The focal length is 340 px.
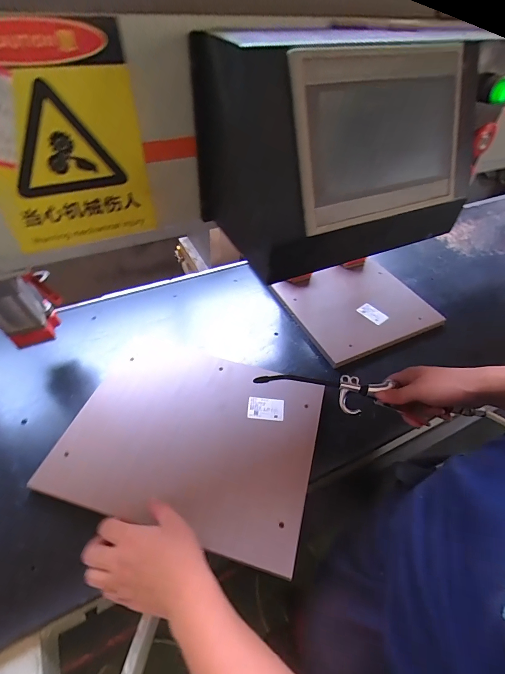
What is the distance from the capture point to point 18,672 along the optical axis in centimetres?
38.4

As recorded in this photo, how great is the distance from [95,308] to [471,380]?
2.271 ft

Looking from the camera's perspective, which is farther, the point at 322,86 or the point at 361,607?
the point at 361,607

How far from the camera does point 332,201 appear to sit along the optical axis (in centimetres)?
33.3

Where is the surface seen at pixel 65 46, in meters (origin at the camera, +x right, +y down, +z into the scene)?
(-0.153, -0.238, 0.278)

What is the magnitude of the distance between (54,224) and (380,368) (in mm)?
602

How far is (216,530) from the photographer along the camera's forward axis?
45.0cm

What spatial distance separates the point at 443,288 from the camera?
88.3cm

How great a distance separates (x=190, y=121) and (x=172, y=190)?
75mm

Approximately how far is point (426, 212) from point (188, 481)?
18.84 inches

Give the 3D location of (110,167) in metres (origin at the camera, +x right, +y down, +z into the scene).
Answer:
(-0.149, -0.177, 0.355)

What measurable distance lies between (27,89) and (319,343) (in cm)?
56.8

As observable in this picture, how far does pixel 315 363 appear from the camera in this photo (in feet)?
2.210

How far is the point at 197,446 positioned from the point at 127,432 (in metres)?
0.117

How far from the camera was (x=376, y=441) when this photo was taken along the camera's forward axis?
55.4cm

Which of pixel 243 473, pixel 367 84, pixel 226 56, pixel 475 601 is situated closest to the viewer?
pixel 475 601

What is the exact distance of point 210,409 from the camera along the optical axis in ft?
1.921

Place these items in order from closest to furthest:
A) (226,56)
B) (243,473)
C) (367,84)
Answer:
(226,56) < (367,84) < (243,473)

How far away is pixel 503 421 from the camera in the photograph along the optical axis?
0.472 meters

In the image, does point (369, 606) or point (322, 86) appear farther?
point (369, 606)

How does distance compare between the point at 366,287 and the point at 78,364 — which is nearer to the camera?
the point at 78,364

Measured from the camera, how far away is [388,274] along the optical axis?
0.841 m

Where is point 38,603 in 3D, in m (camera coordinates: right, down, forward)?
(-0.254, 0.315, 0.401)
